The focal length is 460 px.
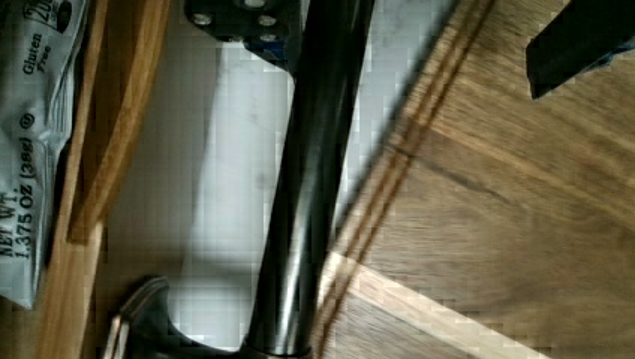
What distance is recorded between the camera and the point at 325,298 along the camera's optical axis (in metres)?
0.22

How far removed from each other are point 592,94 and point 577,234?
2.64 inches

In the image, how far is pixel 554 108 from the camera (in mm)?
221

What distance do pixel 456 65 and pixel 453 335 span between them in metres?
0.13

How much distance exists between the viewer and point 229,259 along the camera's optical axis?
0.23m

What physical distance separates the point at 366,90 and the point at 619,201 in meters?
0.13

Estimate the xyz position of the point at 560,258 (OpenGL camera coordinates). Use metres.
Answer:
(0.114, -0.040, -0.223)

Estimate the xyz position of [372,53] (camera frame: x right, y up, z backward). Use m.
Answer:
(0.024, 0.062, -0.234)

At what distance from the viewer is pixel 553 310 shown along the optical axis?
0.22 metres

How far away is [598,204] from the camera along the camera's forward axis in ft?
0.73

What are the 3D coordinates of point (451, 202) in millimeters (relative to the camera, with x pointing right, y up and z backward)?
(61, -13, -221)

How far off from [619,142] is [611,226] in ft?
0.13

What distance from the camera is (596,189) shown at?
0.731ft

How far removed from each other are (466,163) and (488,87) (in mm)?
38

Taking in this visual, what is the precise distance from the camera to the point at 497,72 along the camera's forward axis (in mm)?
220

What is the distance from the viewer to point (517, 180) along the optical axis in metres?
0.22

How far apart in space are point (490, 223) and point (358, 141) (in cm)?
7.5

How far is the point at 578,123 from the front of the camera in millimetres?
222
